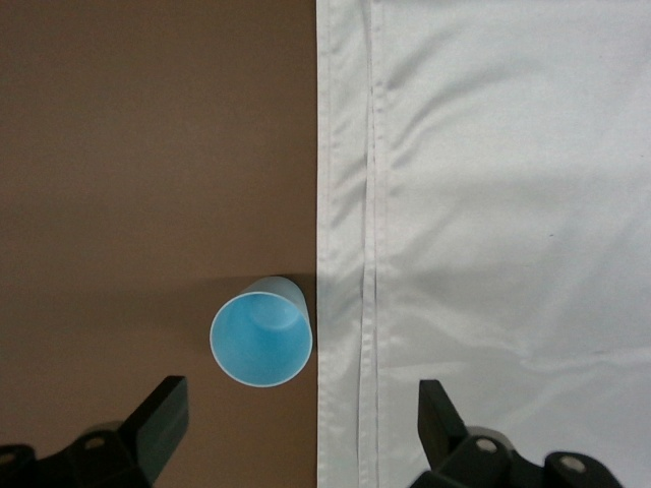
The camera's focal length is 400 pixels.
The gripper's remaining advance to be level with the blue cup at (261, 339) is 19.7 cm.
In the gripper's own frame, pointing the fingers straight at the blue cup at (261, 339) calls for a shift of 5.2 cm left and 3.9 cm down.
